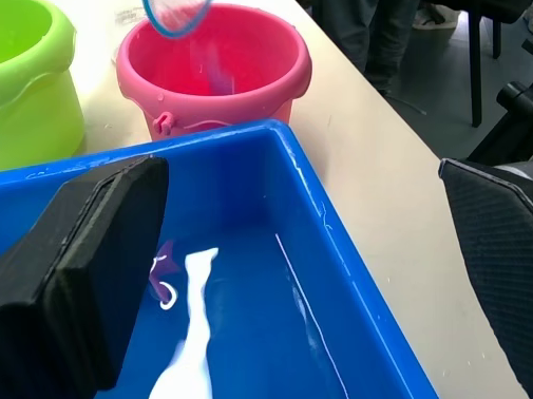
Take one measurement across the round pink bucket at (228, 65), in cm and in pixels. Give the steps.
Actual size ≈ 10.6 cm
Endpoints: (119, 80), (308, 55)
Size in the image = √((308 - 119)² + (80 - 55)²) = 191 px
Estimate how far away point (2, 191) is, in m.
0.170
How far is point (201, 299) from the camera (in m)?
0.196
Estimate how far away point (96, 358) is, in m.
0.061
